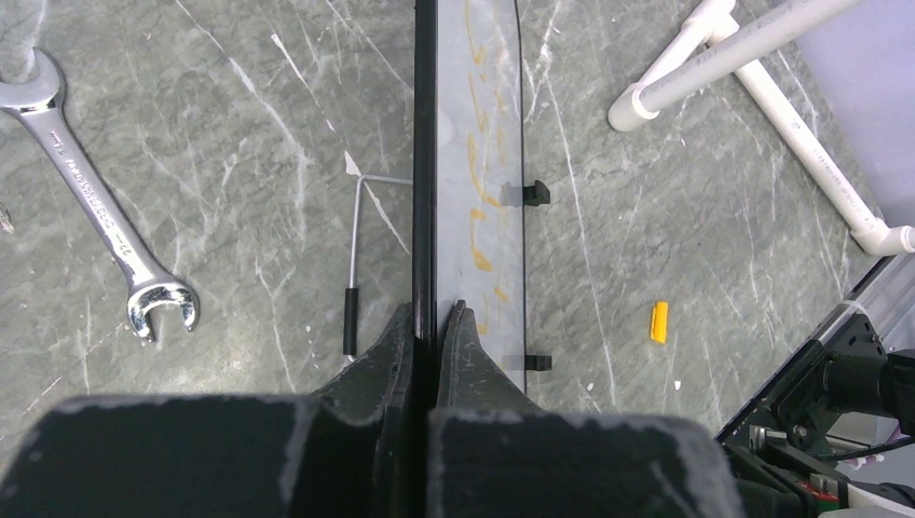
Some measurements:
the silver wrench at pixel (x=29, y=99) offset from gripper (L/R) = Left 29 cm.
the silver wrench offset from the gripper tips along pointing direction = 20 cm.
